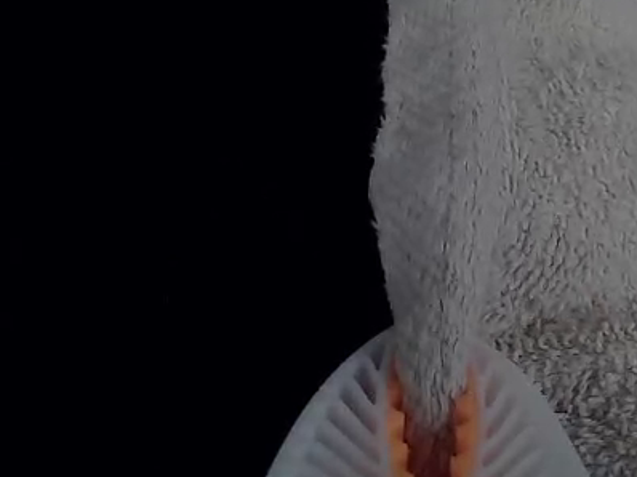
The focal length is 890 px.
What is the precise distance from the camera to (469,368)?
12.3 centimetres

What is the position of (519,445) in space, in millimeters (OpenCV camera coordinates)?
(26, 27, 110)

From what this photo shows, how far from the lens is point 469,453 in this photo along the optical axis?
0.110 meters

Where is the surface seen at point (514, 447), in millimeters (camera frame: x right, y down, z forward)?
(25, 27, 110)

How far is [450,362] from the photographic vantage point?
4.80 inches

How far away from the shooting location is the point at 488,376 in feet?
0.396

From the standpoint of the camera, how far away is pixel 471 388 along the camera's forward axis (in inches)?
4.72

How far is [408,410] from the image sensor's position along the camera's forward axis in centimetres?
11.8

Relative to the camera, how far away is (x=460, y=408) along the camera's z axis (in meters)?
0.118

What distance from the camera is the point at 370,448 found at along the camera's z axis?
0.112m

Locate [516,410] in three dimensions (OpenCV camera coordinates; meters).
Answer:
(0.026, 0.023, 0.115)

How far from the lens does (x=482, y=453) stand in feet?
0.361
